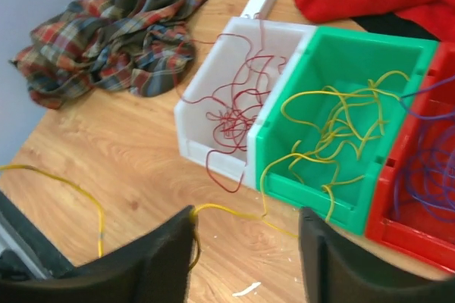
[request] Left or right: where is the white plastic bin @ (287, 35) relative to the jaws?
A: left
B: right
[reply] B: right
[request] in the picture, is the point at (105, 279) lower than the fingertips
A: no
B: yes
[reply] B: yes
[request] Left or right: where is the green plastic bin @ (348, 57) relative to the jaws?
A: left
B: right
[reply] B: right
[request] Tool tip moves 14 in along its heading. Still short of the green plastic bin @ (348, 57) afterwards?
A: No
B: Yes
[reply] A: No
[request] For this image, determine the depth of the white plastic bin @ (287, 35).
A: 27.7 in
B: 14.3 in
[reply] B: 14.3 in
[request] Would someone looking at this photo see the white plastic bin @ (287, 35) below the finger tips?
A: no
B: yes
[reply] A: no
